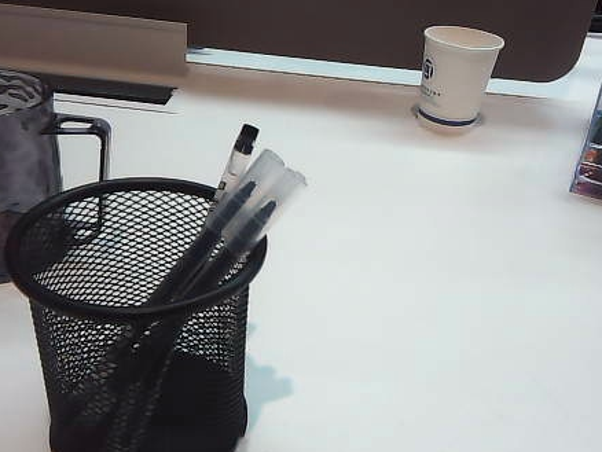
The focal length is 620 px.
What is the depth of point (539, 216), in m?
0.475
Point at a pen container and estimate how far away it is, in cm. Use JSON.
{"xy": [145, 377], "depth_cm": 21.5}
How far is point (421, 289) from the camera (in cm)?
38.3
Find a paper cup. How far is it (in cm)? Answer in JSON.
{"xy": [459, 54], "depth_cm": 55.2}
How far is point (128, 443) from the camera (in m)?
0.231
